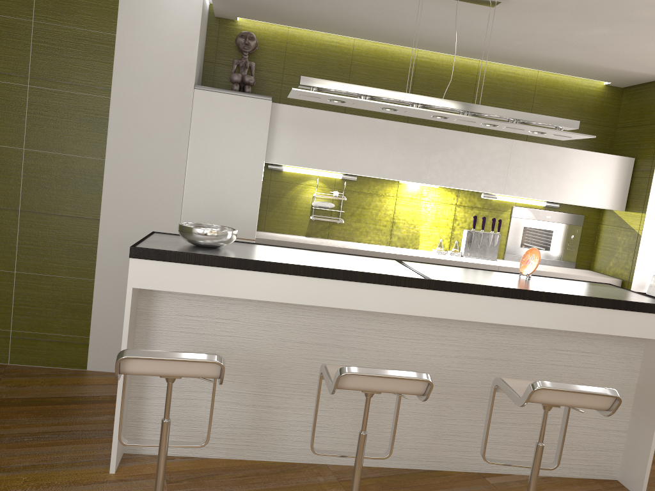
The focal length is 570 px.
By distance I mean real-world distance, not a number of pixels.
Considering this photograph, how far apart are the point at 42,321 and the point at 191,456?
5.44 ft

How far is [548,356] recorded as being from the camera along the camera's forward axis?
327 centimetres

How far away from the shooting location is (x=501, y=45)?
4.02m

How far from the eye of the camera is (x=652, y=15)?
10.0 ft

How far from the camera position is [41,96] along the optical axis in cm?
375

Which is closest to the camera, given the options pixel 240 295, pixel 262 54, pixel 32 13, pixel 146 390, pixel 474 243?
pixel 240 295

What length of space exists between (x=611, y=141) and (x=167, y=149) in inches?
145

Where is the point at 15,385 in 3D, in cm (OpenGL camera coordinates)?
(-200, -90, -363)

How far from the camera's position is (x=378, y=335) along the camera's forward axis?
3106mm

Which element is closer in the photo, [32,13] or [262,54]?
[32,13]

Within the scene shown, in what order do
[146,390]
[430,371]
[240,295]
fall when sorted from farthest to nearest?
[430,371]
[146,390]
[240,295]

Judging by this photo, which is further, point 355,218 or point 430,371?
point 355,218

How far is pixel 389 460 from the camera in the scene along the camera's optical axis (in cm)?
322

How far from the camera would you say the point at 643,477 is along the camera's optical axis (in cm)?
324

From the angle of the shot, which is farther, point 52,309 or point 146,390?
point 52,309

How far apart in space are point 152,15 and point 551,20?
2.53m

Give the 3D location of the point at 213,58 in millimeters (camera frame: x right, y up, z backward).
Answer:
(-865, 1426, -4322)

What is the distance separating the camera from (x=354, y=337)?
3.09m

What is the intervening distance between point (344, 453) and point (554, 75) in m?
3.63

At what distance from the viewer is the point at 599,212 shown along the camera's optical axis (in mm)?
4945

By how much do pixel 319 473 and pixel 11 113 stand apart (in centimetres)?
301

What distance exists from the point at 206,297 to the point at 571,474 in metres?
2.41

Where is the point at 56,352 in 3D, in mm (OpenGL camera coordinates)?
(-1905, -753, -3989)
